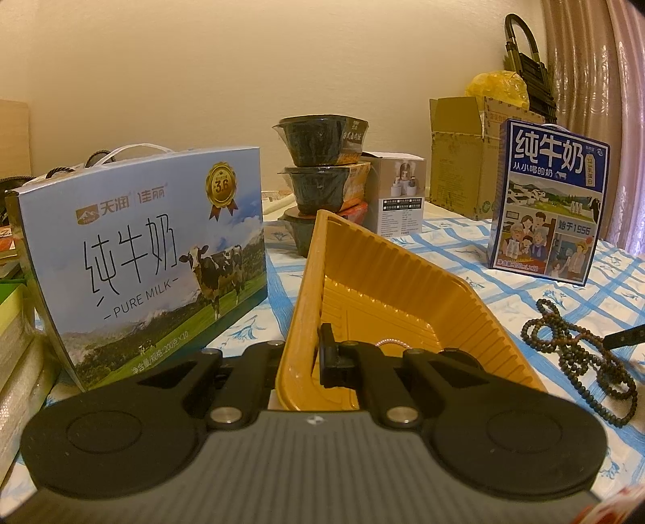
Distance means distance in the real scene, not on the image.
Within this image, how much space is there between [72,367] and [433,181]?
114.3 centimetres

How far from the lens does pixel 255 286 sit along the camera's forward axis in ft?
1.25

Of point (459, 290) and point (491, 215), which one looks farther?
point (491, 215)

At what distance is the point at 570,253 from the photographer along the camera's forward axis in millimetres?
415

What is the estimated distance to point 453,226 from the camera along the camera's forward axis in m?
0.77

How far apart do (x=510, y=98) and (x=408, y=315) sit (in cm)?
134.9

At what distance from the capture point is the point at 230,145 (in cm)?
106.6

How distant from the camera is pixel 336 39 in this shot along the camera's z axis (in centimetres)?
102.4

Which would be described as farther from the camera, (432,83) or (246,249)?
(432,83)

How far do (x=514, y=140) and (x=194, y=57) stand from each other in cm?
109.2

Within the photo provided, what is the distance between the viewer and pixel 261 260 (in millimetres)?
383

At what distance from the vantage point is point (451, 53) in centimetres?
116.6

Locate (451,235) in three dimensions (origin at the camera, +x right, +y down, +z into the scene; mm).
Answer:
(340, -47, 691)

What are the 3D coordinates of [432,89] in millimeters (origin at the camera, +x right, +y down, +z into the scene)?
(566, -792, 1209)

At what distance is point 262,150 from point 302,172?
2.242 ft

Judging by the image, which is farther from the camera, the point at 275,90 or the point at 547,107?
the point at 547,107

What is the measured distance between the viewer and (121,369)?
8.08 inches
